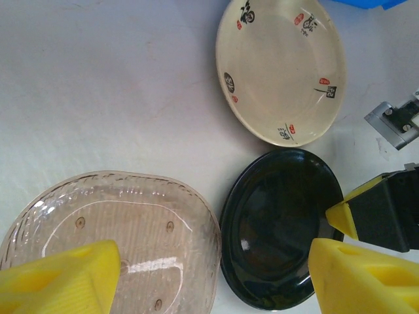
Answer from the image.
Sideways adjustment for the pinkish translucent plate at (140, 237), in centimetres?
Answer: About 5 centimetres to the left, I think.
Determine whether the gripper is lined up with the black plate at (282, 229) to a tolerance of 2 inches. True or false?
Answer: false
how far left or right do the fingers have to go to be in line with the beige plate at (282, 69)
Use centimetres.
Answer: Approximately 7 centimetres to the right.
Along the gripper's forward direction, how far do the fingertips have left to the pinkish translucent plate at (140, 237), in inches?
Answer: 3 inches in the pointing direction.
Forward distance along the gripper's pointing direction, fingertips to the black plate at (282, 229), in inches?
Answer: Approximately 5 inches.
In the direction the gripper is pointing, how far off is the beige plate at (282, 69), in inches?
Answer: Estimated 8 inches.
